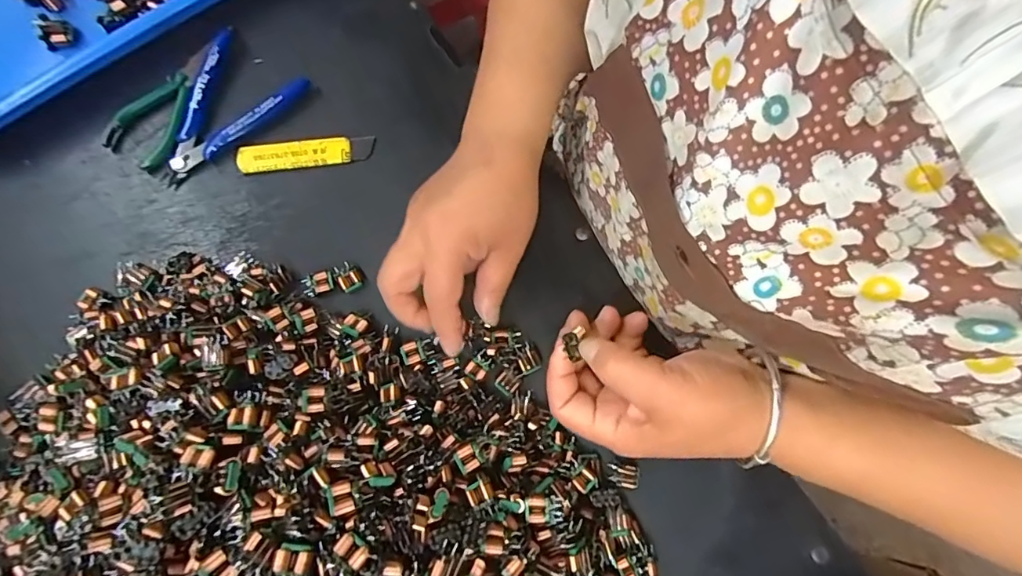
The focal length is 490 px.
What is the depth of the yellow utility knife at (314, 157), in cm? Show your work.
Opposite edges: (235, 161), (374, 147)
True span parallel to the image plane ≈ 10.3 cm
Span in the image = √((374 − 235)² + (161 − 147)²) = 140 px
Depth = focal length × true span / span in the image = 490 × 10.3 / 140 = 36.0 cm
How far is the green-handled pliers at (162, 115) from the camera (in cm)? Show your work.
Opposite edges: (207, 45), (138, 168)
True span parallel to the image plane ≈ 10.5 cm
Span in the image = √((207 − 138)² + (168 − 45)²) = 141 px
Depth = focal length × true span / span in the image = 490 × 10.5 / 141 = 36.5 cm
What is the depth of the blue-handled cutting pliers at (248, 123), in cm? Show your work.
Opposite edges: (176, 185), (288, 84)
True span parallel to the image plane ≈ 11.1 cm
Span in the image = √((288 − 176)² + (185 − 84)²) = 151 px
Depth = focal length × true span / span in the image = 490 × 11.1 / 151 = 36.0 cm
